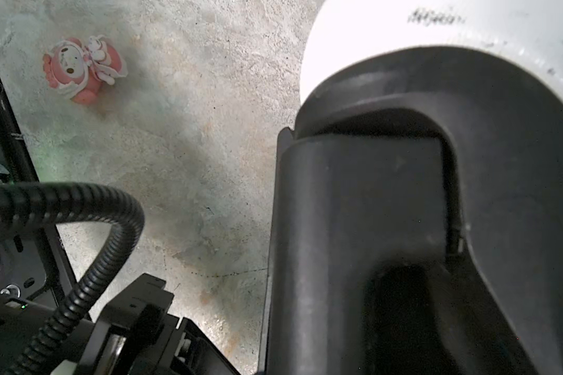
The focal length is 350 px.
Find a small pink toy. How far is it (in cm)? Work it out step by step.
Pixel: (81, 67)
Opposite edges: (54, 88), (110, 44)
Span in pixels = √((110 - 54)² + (88 - 44)²) = 71 px
Physical span ≈ 6.0 cm
Distance = focal length · physical span / span in pixels = 350 · 6.0 / 71 = 29.6 cm
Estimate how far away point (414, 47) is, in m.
0.074
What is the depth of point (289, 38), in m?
0.315
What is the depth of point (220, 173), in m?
0.302
